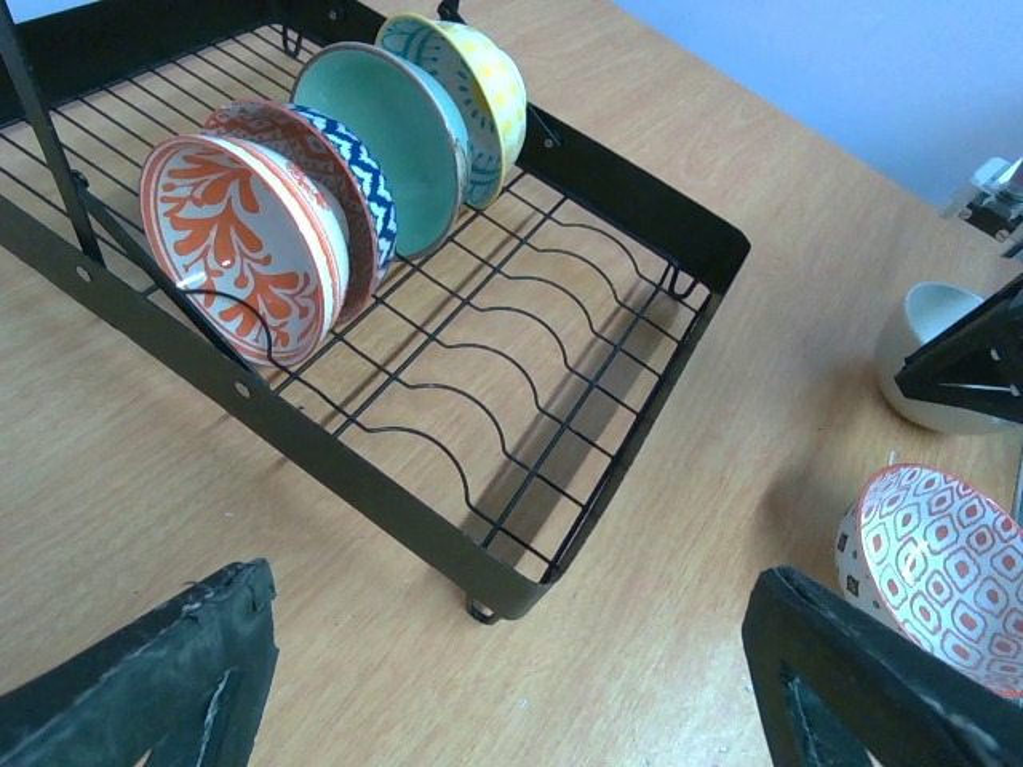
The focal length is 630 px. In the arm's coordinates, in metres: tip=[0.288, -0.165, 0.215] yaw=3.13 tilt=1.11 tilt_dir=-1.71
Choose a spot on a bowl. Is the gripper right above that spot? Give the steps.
Bowl: pixel (240, 224)
Where the gripper would land: (390, 748)
Offset right in the image ≈ -0.112 m
Offset up in the image ≈ 0.232 m
Image right, in the arm's axes = (cos(yaw), sin(yaw)) = (cos(3.13), sin(3.13)) = (-1.000, 0.012)
Image up, in the arm's axes = (-sin(yaw), cos(yaw)) = (-0.012, -1.000)
Move = offset right * image right + offset up * image up = -0.112 * (-1.000, 0.012) + 0.232 * (-0.012, -1.000) = (0.109, -0.233) m
Target = tip + move = (0.288, -0.165) + (0.109, -0.233) = (0.397, -0.398) m
Distance to move = sqrt(0.109^2 + (-0.233)^2) = 0.257 m
Lined up (within 0.02 m)? 0.257 >= 0.02, so no
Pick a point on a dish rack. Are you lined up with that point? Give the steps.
Dish rack: pixel (481, 411)
Where the gripper would land: (390, 748)
Offset right in the image ≈ 0.031 m
Offset up in the image ≈ 0.168 m
Image right, in the arm's axes = (cos(yaw), sin(yaw)) = (cos(3.13), sin(3.13)) = (-1.000, 0.012)
Image up, in the arm's axes = (-sin(yaw), cos(yaw)) = (-0.012, -1.000)
Move = offset right * image right + offset up * image up = 0.031 * (-1.000, 0.012) + 0.168 * (-0.012, -1.000) = (-0.033, -0.168) m
Target = tip + move = (0.288, -0.165) + (-0.033, -0.168) = (0.255, -0.333) m
Distance to move = sqrt((-0.033)^2 + (-0.168)^2) = 0.171 m
Lined up (within 0.02 m)? 0.171 >= 0.02, so no
